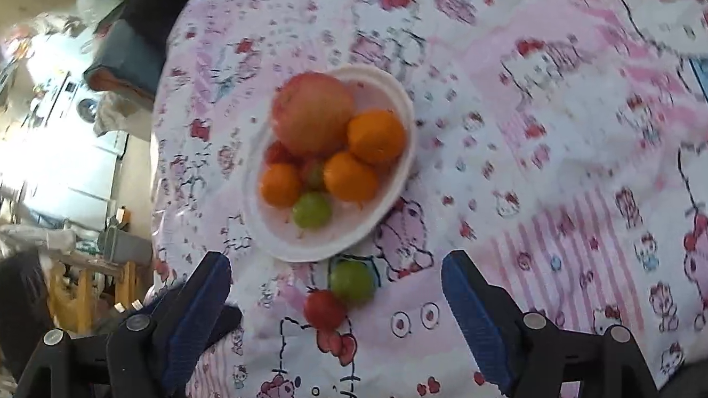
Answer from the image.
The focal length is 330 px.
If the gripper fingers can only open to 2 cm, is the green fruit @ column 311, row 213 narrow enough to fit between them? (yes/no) No.
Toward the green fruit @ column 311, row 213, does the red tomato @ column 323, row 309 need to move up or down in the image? Up.
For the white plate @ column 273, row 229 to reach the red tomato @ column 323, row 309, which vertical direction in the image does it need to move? Down.
